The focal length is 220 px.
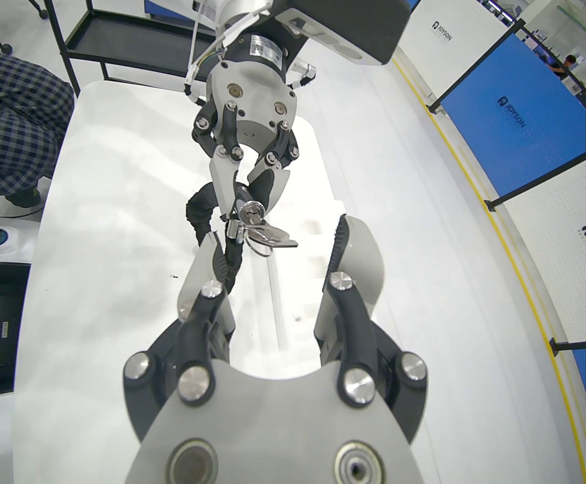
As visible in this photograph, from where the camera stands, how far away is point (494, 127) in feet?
7.386

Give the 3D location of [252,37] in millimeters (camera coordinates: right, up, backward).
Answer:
(-30, 162, -181)

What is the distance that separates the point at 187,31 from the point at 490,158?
311.9 centimetres

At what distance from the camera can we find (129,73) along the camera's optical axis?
4.116 ft

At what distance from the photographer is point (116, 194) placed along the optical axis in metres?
0.401

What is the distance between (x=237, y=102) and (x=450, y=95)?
364.2 centimetres

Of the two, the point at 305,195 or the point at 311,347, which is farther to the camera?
the point at 305,195

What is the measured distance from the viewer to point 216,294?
80mm

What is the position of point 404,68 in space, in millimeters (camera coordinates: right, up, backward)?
(1813, 2435, -3227)

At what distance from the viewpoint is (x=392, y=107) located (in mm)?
2477

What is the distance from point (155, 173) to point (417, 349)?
1.500 metres

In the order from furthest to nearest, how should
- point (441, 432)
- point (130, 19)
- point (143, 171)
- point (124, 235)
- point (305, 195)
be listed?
point (441, 432) → point (130, 19) → point (305, 195) → point (143, 171) → point (124, 235)

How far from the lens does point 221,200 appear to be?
16.9 cm

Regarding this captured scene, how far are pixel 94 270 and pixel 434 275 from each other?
71.55 inches

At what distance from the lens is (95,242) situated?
0.357 meters

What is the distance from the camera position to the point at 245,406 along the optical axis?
54 millimetres

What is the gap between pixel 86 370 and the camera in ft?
0.935

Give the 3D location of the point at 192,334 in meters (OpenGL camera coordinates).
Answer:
(-0.028, -0.032, -0.064)

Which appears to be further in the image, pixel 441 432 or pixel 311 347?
pixel 441 432

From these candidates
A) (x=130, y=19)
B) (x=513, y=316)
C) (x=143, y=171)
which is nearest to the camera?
(x=143, y=171)

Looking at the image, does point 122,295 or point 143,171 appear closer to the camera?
point 122,295

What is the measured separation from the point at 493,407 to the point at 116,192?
2.172 m

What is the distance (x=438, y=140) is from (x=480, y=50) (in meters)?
1.075
